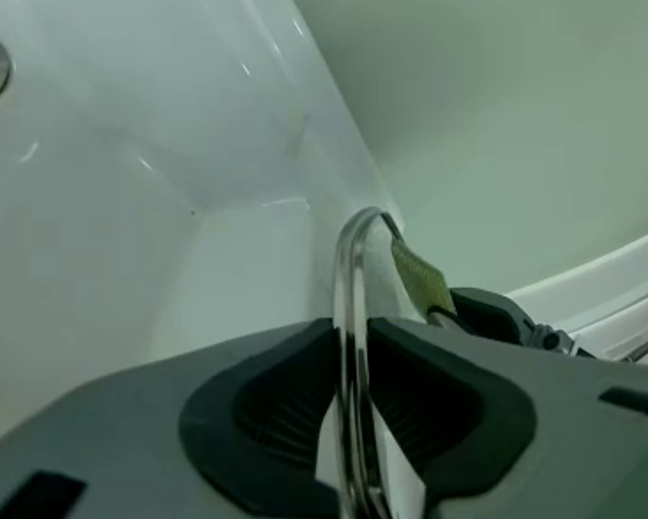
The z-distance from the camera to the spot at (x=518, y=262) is 32.7 inches.
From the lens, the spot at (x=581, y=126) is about 16.1 inches away.
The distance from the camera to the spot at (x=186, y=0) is 5.6 inches.
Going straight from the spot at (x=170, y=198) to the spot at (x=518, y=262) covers 40.5 inches.
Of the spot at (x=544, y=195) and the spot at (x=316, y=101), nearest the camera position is the spot at (x=316, y=101).
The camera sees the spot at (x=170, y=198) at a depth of 10.0 inches.
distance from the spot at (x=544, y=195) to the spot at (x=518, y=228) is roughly 5.4 inches
